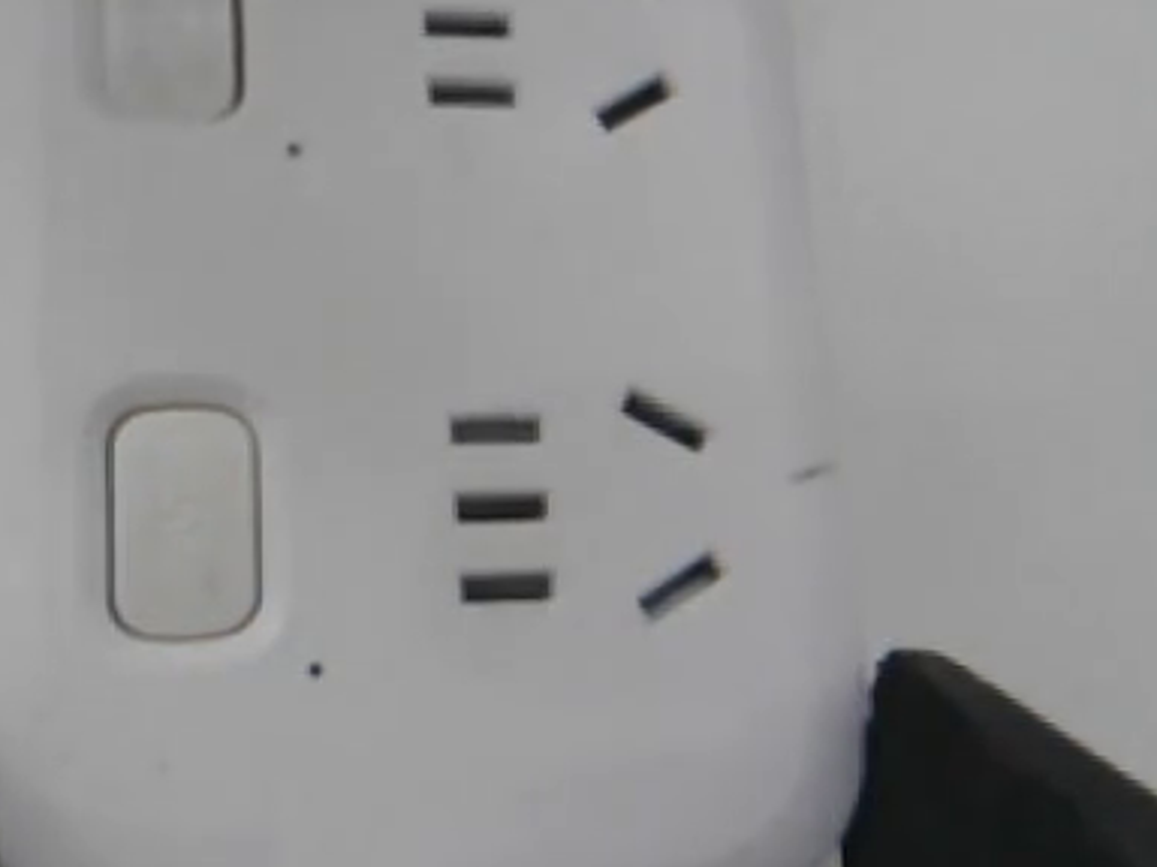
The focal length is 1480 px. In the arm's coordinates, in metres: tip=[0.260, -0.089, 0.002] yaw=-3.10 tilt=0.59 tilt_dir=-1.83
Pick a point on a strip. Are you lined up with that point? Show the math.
Strip: at (393, 733)
Spot straight below the gripper: (434, 818)
Error right in the picture ≈ -0.006 m
Error up in the picture ≈ 0.007 m
Picture right, in the arm's axes = (cos(yaw), sin(yaw)) = (cos(-3.10), sin(-3.10)) = (-0.999, -0.042)
Picture up, in the arm's axes = (-sin(yaw), cos(yaw)) = (0.042, -0.999)
Move = error right × picture right + error up × picture up = -0.006 × (-0.999, -0.042) + 0.007 × (0.042, -0.999) = (0.006, -0.007) m
Goal = tip + move = (0.260, -0.089) + (0.006, -0.007) = (0.266, -0.096) m
Distance to move = √(0.006² + (-0.007)²) = 0.009 m
Lined up (within 0.02 m)? 0.009 < 0.02, so yes
